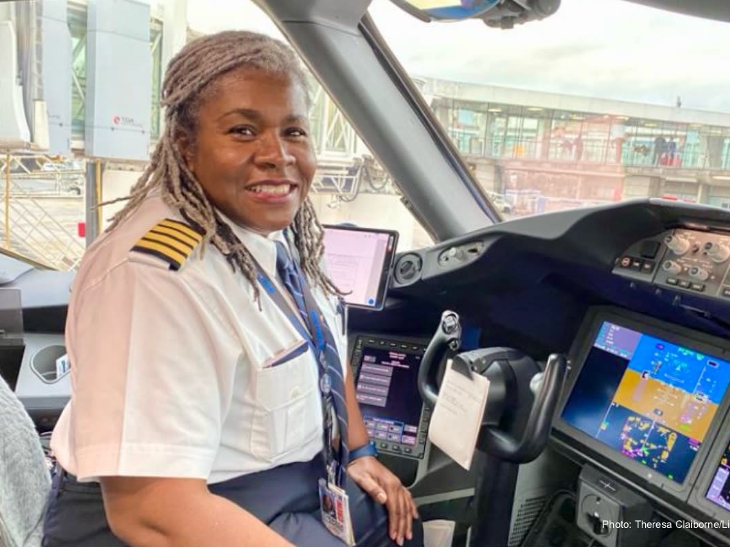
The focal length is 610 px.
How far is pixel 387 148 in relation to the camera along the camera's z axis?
7.06 ft

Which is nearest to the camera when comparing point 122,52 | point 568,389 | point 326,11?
point 568,389

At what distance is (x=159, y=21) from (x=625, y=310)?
182 centimetres

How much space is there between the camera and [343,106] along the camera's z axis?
6.92 ft

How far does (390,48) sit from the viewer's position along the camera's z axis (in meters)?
2.12

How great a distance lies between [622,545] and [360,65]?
1.57 meters

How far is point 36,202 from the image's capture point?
2.13 m

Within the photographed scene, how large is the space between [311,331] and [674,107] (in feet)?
4.00

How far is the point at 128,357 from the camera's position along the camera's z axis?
0.82 m

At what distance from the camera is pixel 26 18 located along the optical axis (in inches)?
84.2

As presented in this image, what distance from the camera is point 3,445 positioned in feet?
3.18

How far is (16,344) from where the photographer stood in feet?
6.90

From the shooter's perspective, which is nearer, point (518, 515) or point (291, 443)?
point (291, 443)

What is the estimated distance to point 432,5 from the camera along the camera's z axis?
1359mm

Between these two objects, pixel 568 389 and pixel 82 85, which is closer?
pixel 568 389

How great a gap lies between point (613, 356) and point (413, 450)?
645 millimetres

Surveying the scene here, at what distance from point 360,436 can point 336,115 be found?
1.20 meters

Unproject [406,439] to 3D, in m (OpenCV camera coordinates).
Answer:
(0.12, 0.50, 1.85)

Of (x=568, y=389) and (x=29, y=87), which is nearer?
(x=568, y=389)

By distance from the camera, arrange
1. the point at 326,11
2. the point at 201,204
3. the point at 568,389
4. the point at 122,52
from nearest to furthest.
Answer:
the point at 201,204, the point at 568,389, the point at 326,11, the point at 122,52

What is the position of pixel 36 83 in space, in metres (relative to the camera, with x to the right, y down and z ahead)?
(-1.21, -0.70, 2.23)

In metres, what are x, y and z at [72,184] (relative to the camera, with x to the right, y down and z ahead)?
(-1.09, -0.33, 2.26)

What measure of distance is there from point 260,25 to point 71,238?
1.27 metres
